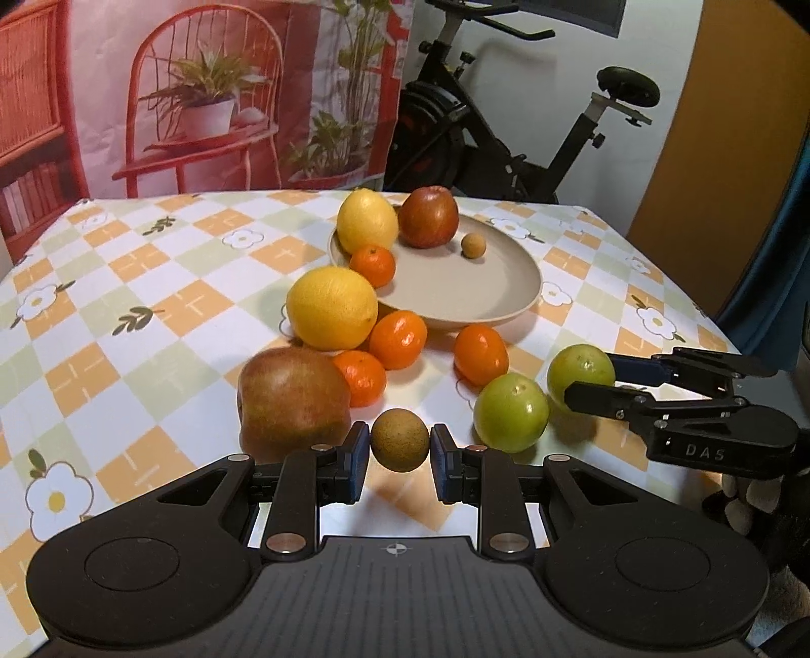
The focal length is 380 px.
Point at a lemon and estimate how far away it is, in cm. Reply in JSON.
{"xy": [330, 304], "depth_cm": 23.1}
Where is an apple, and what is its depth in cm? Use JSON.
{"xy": [429, 213], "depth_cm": 34.7}
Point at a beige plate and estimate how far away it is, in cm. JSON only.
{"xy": [454, 291], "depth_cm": 33.2}
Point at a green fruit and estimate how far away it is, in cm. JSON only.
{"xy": [510, 414], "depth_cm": 19.8}
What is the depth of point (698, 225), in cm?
63.1
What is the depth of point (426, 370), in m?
0.266
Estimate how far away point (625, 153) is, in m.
1.086
